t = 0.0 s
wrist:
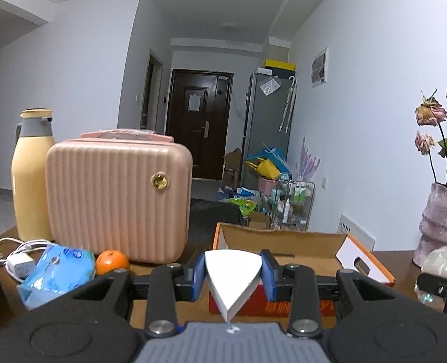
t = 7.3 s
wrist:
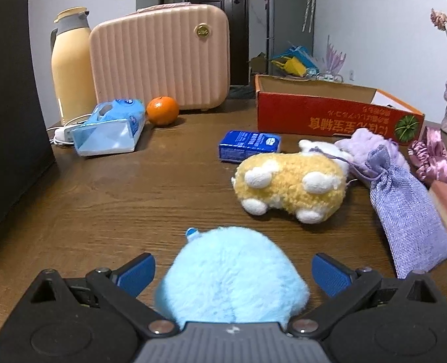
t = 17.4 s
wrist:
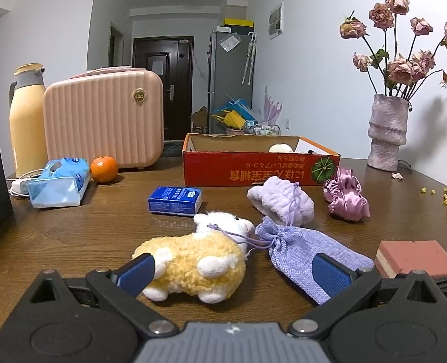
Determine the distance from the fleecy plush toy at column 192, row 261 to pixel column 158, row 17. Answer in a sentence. A straight line from the fleecy plush toy at column 192, row 261 to pixel column 158, row 17 would be 504.1 cm long.
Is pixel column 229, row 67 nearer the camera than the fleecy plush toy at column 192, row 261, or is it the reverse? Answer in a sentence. Of the fleecy plush toy at column 192, row 261 and pixel column 229, row 67, the one nearer the lens is the fleecy plush toy at column 192, row 261.
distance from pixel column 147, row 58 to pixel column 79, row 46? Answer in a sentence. Measured in 3D, the distance from pixel column 147, row 58 to pixel column 79, row 46 is 229.0 cm.
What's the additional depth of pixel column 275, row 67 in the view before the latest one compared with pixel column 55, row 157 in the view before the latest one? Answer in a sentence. The front-to-back separation from pixel column 55, row 157 in the view before the latest one back to pixel column 275, row 67 in the view before the latest one is 227.3 cm.
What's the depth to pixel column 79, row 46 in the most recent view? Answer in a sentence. The z-distance from the camera to pixel column 79, row 46 in the most recent view is 207.3 cm.
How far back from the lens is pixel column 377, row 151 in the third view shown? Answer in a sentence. The camera's distance to pixel column 377, row 151 in the third view shown comes out to 66.7 cm.
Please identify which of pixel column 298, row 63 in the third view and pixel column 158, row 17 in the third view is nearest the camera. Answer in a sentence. Comparing pixel column 298, row 63 in the third view and pixel column 158, row 17 in the third view, the smaller distance from the camera belongs to pixel column 298, row 63 in the third view.
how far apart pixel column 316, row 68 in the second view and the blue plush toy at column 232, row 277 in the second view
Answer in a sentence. As the crow flies, pixel column 316, row 68 in the second view to the blue plush toy at column 232, row 277 in the second view is 249.0 cm.
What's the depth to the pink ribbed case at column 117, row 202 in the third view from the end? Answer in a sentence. The pink ribbed case at column 117, row 202 in the third view from the end appears at a camera distance of 42.1 cm.
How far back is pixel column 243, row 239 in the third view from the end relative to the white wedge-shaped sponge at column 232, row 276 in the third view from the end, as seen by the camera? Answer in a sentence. The range offset of pixel column 243, row 239 in the third view from the end beyond the white wedge-shaped sponge at column 232, row 276 in the third view from the end is 43.1 cm.
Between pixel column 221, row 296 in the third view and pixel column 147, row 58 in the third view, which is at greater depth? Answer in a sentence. For pixel column 221, row 296 in the third view versus pixel column 147, row 58 in the third view, the deeper object is pixel column 147, row 58 in the third view.
